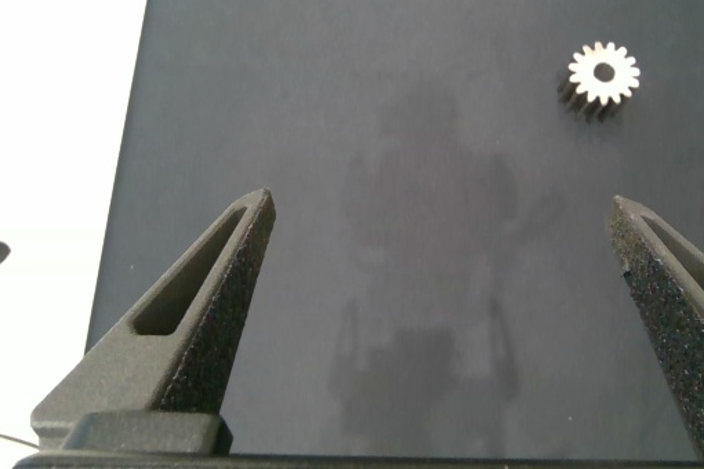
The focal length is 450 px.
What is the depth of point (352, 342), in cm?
32.0
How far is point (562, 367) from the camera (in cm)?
31.0
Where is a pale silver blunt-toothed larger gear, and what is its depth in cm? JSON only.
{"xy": [601, 82], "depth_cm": 32.2}
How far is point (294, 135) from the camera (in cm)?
35.7
